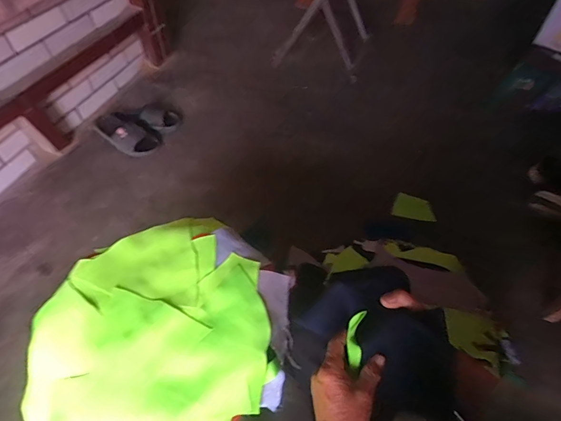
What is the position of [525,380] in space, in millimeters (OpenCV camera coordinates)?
(597, 415, 881)

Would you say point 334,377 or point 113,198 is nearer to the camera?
point 334,377

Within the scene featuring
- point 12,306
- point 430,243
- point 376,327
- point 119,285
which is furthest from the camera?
point 430,243

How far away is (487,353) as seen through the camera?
0.810 metres

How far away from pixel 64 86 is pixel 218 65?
73.7 cm

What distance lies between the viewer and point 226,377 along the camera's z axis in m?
0.470

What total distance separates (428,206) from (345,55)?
1148 mm

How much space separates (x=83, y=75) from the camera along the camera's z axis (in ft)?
4.837

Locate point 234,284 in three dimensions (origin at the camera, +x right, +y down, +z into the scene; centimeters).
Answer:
(-6.8, 10.8, 53.0)

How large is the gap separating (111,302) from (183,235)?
0.145 meters

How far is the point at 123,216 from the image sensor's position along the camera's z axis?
1.190m

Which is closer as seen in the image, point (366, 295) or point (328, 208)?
point (366, 295)

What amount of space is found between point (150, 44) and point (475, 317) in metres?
1.781

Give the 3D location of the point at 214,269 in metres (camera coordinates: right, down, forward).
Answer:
(-0.099, 0.088, 0.544)

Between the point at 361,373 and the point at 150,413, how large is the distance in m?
0.259

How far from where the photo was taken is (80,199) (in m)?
1.275

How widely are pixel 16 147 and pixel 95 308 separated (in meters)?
1.028

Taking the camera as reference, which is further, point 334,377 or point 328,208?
point 328,208

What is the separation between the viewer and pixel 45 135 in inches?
51.01

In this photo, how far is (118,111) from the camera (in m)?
1.462

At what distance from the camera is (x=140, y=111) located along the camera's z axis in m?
1.455

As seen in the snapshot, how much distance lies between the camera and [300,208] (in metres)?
1.570

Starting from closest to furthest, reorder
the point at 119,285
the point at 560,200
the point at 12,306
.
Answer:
1. the point at 119,285
2. the point at 12,306
3. the point at 560,200
